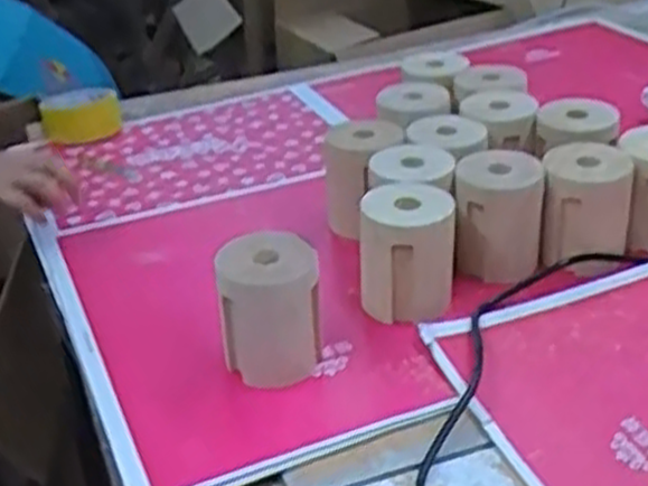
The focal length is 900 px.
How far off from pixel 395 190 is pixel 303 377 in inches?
6.97

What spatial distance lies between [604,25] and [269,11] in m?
0.662

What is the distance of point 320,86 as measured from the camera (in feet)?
4.159

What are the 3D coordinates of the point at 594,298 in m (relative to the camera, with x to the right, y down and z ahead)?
(0.238, 0.049, 0.788)

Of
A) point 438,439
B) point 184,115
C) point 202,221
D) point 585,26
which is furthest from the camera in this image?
point 585,26

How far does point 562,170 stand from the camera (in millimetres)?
795

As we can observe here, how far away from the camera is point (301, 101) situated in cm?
118.3

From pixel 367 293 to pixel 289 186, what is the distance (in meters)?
0.279

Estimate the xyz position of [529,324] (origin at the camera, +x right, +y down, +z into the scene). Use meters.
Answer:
(0.175, 0.069, 0.764)

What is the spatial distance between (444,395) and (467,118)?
334 mm

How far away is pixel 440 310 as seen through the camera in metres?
0.789

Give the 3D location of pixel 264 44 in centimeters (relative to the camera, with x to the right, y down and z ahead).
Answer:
(-12.2, -40.9, 185.1)

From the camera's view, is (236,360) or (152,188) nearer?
(236,360)

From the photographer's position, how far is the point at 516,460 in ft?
2.094

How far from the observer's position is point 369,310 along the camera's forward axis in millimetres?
776

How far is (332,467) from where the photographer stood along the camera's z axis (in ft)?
2.119

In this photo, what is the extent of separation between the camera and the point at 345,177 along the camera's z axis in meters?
0.842

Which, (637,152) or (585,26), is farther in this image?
(585,26)

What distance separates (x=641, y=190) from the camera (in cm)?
80.4

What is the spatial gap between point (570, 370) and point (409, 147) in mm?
261

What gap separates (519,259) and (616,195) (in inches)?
4.00

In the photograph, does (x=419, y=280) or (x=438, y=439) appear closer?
(x=438, y=439)

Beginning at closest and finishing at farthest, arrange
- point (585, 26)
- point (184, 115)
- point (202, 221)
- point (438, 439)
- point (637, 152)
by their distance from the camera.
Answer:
point (438, 439) → point (637, 152) → point (202, 221) → point (184, 115) → point (585, 26)
